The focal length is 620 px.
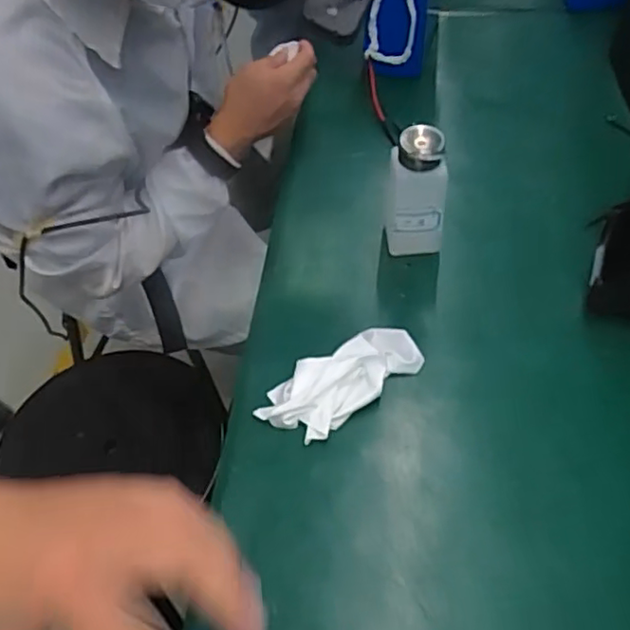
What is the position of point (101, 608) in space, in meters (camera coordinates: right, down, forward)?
(-0.094, 0.129, 0.273)

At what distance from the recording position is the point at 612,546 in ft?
1.561

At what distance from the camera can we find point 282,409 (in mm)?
532

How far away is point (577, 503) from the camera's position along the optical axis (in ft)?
1.649

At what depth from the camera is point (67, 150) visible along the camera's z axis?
0.557 metres

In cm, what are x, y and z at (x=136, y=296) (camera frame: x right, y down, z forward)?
(-24.2, -2.5, 84.1)

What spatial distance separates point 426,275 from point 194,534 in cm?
39.9

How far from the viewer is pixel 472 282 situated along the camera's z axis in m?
0.634

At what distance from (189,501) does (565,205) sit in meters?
0.532

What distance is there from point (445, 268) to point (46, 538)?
46.5cm

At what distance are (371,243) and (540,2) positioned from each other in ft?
1.716

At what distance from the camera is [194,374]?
3.048 ft

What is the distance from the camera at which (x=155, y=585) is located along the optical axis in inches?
11.04

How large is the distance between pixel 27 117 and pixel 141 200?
17.2cm

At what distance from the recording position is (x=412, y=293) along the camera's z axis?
617 millimetres

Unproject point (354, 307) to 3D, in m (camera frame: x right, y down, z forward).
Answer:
(0.038, -0.007, 0.598)

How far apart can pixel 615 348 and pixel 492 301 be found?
11.8 cm

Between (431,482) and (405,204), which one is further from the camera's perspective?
(405,204)

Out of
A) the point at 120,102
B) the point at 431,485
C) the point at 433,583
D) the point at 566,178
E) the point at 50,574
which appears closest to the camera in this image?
the point at 50,574

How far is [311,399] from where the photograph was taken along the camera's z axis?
526 millimetres

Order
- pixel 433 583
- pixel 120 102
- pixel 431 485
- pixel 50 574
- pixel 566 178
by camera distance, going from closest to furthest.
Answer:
pixel 50 574 → pixel 433 583 → pixel 431 485 → pixel 120 102 → pixel 566 178

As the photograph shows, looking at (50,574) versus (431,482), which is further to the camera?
(431,482)
